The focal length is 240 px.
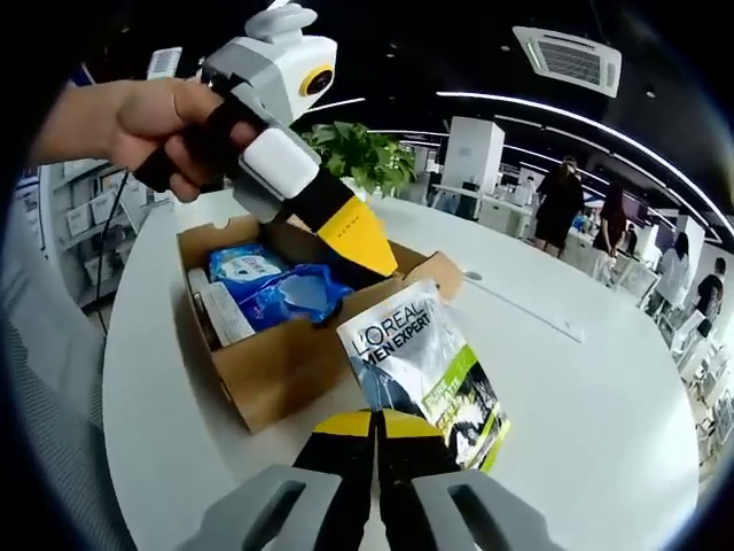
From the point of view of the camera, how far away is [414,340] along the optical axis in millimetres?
130

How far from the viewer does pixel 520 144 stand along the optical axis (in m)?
4.647

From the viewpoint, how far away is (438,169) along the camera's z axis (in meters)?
5.431

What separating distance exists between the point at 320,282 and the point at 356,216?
0.116 metres

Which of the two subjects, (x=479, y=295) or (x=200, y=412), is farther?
(x=479, y=295)

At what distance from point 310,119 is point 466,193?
15.985 ft

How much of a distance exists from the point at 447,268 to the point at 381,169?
486mm

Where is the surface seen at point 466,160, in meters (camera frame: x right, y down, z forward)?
(2.050, -3.100, 4.651)

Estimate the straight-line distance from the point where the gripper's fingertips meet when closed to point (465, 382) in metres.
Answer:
0.048

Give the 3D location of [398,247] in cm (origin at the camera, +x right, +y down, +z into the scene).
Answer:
(3.6, -7.8, 38.5)

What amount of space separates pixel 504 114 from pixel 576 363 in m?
5.742

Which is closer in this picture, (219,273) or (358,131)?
(219,273)

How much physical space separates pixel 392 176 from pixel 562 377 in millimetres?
616

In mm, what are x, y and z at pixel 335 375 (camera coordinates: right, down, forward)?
(-34, 67, 194)

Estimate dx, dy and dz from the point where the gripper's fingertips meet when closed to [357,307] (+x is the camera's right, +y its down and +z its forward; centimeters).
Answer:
(-2.5, -4.7, 4.5)

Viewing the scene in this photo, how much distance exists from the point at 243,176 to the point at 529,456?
0.935 feet

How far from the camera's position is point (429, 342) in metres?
0.136

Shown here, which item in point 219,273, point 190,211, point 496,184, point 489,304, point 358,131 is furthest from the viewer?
point 496,184

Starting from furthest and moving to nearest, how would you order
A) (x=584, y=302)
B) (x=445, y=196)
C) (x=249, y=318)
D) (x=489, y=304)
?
(x=445, y=196), (x=584, y=302), (x=489, y=304), (x=249, y=318)

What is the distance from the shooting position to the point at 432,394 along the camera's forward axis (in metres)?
0.125

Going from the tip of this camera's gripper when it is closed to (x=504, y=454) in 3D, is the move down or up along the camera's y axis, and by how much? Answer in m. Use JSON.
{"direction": "down", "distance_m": 0.078}

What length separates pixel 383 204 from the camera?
1.006m

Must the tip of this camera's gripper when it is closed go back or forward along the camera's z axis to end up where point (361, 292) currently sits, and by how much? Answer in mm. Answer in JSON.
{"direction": "forward", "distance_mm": 44}

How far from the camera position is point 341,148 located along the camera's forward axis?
0.573m

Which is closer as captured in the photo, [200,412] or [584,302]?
[200,412]

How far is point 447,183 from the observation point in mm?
5110

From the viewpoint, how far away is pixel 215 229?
0.997 ft
